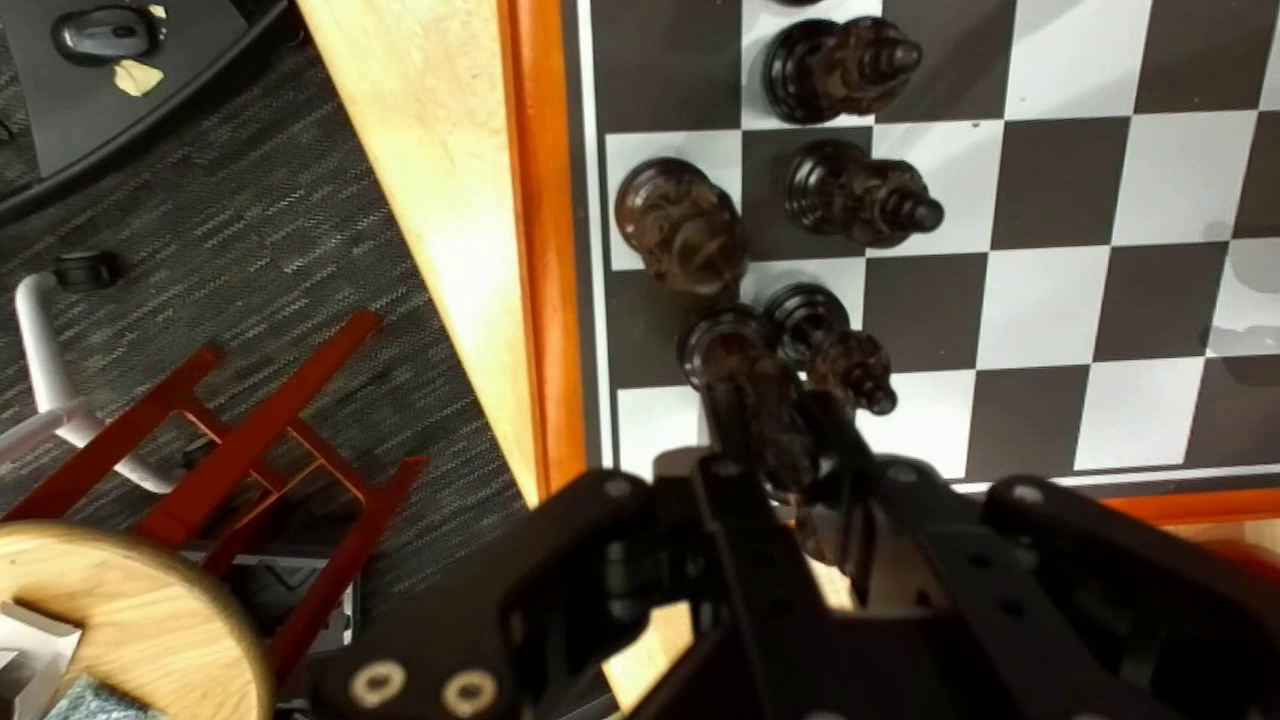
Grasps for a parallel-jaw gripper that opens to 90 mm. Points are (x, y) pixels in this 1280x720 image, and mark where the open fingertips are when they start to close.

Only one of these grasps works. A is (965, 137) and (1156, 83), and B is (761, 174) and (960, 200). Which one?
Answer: B

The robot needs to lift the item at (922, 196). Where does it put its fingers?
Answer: [[841, 309], [895, 82]]

